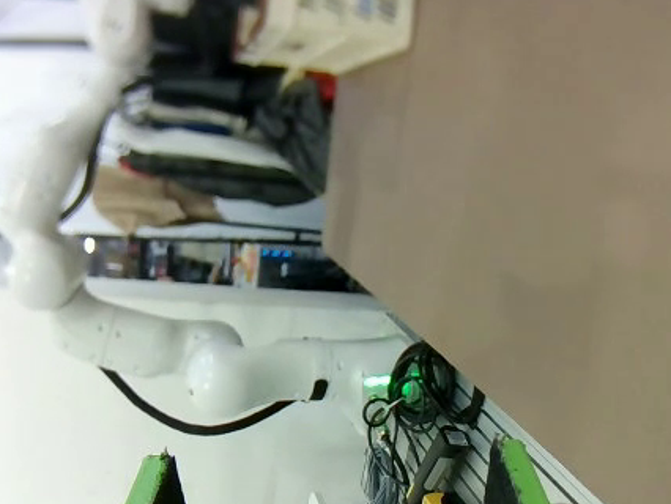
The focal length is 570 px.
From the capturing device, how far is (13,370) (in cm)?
161.9

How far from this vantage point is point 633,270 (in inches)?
13.68

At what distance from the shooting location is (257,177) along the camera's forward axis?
1.70 metres

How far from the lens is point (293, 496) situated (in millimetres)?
1968

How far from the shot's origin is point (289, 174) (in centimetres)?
171.7

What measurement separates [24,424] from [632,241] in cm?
186.6

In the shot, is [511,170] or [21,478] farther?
[21,478]

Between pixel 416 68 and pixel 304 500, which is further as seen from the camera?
pixel 304 500

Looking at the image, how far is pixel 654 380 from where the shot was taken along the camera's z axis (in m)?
0.32

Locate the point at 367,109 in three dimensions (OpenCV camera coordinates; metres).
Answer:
(0.053, -0.230, 0.920)

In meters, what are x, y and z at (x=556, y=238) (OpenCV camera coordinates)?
(0.172, -0.012, 0.433)

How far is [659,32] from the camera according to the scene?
32.3cm

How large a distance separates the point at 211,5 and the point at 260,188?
876 millimetres

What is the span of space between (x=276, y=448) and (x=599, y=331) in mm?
1694

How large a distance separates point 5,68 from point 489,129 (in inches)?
78.53

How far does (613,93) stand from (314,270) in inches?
93.82

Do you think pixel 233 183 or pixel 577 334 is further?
pixel 233 183

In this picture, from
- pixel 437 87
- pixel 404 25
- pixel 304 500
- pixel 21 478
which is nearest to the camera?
pixel 437 87

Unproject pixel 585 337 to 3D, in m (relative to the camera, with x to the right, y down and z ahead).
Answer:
(0.180, 0.060, 0.390)

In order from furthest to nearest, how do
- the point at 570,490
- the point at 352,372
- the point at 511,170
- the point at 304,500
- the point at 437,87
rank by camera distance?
1. the point at 304,500
2. the point at 352,372
3. the point at 437,87
4. the point at 570,490
5. the point at 511,170

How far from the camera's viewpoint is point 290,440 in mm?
1913

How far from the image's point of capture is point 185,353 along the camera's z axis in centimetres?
88.1

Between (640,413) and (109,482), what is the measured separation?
185.4 centimetres
